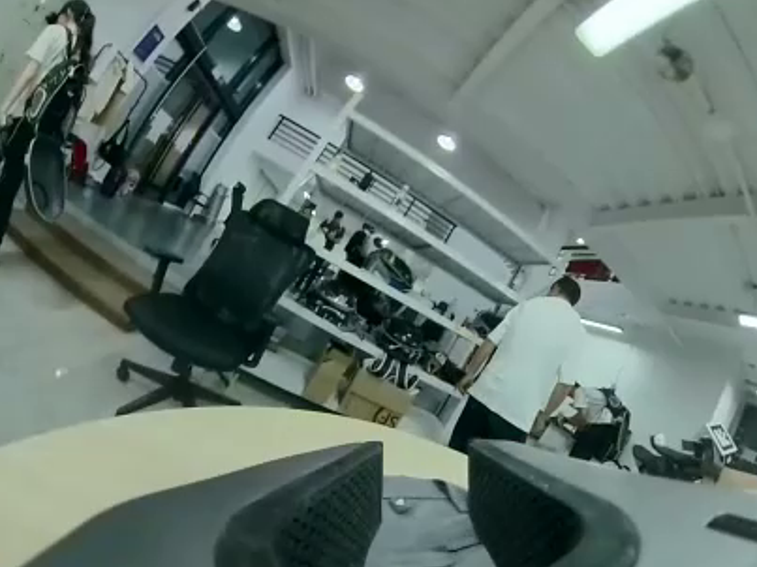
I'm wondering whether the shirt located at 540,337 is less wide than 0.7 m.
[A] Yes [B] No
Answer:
A
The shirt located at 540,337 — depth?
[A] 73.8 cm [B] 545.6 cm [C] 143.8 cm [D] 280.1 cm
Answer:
C
